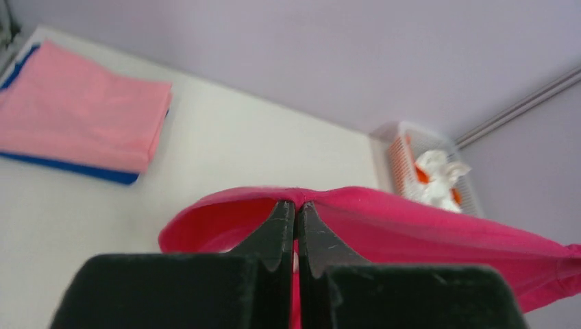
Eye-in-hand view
the point at (264,225)-to-point at (68,273) depth gap (cm): 32.5
the point at (183,131)-to-point at (404,87) depth gap (cm): 15.0
the point at (471,290)-to-point at (79,216) depth gap (cm): 43.5
the point at (166,188) z distance from camera (cm): 55.5
est. distance the point at (79,216) to the point at (264,225) (cm): 49.9
real distance the point at (471,290) to the point at (68,273) (cm): 54.9
